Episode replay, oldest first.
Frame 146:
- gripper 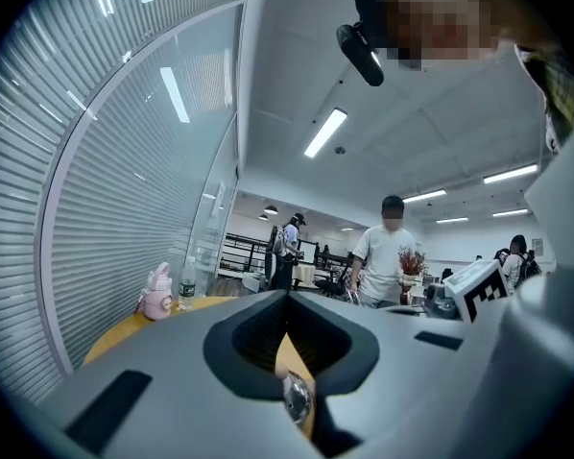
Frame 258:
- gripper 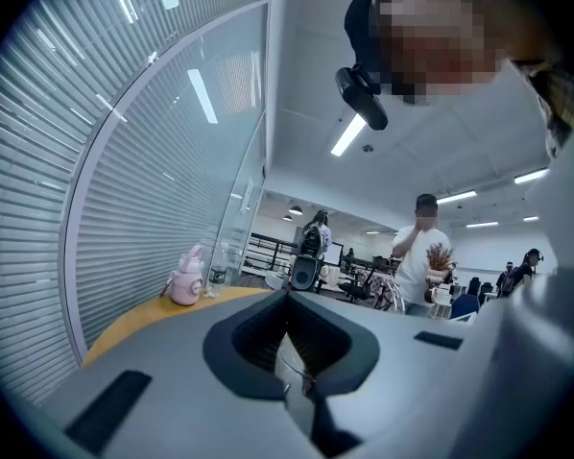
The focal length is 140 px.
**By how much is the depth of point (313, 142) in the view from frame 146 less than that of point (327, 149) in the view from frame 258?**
120 centimetres.

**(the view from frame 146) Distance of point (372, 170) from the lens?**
About 372 centimetres.

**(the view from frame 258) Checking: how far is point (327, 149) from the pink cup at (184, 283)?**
About 402 centimetres.

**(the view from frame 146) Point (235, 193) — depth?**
About 319 centimetres.

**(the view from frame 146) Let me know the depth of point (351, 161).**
About 359 centimetres.

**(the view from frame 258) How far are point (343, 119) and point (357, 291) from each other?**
About 339 centimetres.

